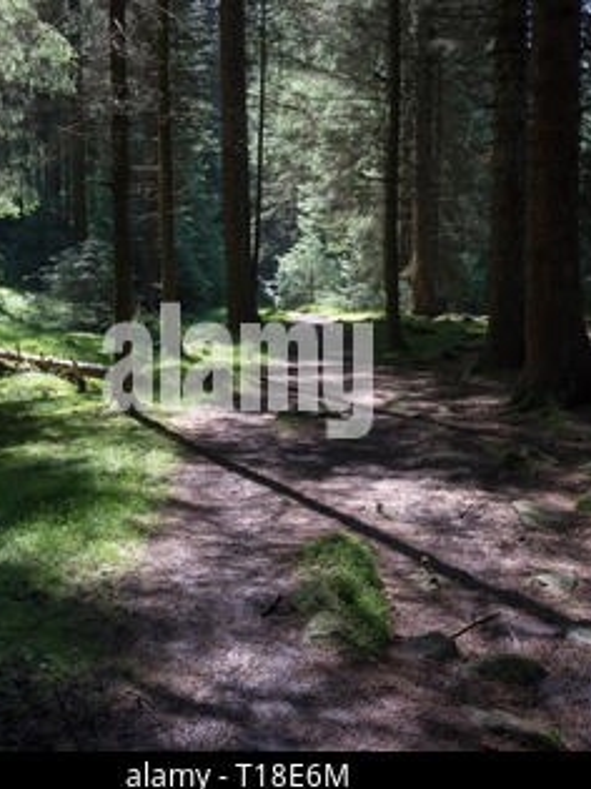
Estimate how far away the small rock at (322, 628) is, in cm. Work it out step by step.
Opposite edges: (303, 630), (339, 629)
Real size ≈ 20.0 cm
Apparent size = √((339 − 303)² + (630 − 629)²) = 36 px
Focal length ≈ 760 px
Distance = focal length × real size ÷ apparent size = 760 × 20.0 ÷ 36 = 422.2 cm
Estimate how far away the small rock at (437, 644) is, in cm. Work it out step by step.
Opposite edges: (407, 643), (456, 643)
Real size ≈ 26.9 cm
Apparent size = 456 − 407 = 49 px
Distance = focal length × real size ÷ apparent size = 760 × 26.9 ÷ 49 = 417.2 cm
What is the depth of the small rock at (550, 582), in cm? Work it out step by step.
Opposite edges: (529, 579), (577, 585)
Real size ≈ 31.5 cm
Apparent size = √((577 − 529)² + (585 − 579)²) = 48 px
Distance = focal length × real size ÷ apparent size = 760 × 31.5 ÷ 48 = 498.8 cm
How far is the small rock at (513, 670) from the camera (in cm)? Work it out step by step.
Opposite edges: (475, 661), (545, 677)
Real size ≈ 36.8 cm
Apparent size = √((545 − 475)² + (677 − 661)²) = 72 px
Distance = focal length × real size ÷ apparent size = 760 × 36.8 ÷ 72 = 388.4 cm
